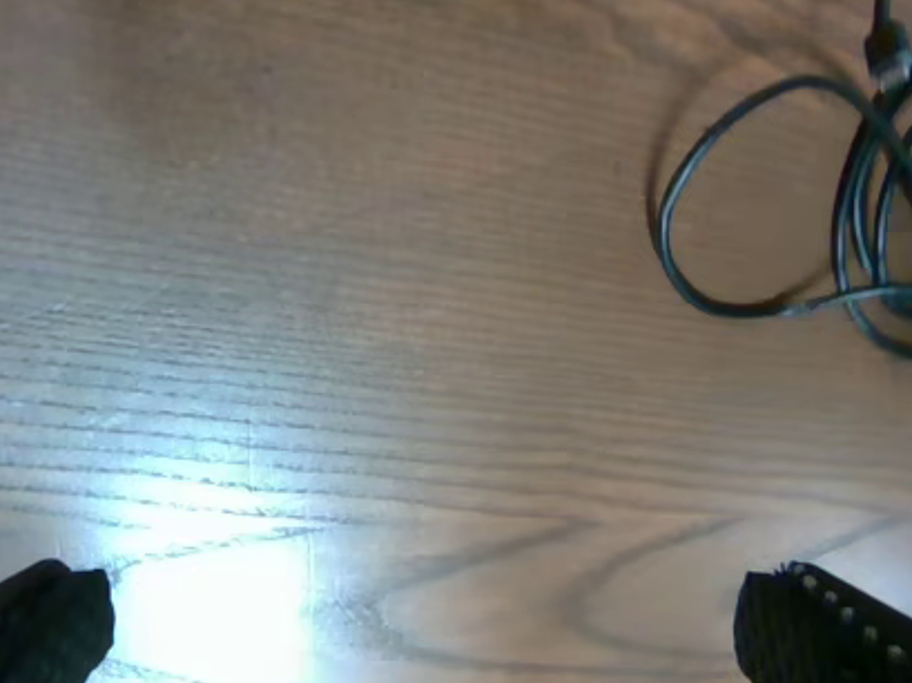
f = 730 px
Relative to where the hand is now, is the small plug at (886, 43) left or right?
Going by the photo, right.
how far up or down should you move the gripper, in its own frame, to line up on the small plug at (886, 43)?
Move the gripper 0.056 m up.
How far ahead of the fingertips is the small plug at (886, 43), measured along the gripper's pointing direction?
That'd be 0.230 m.
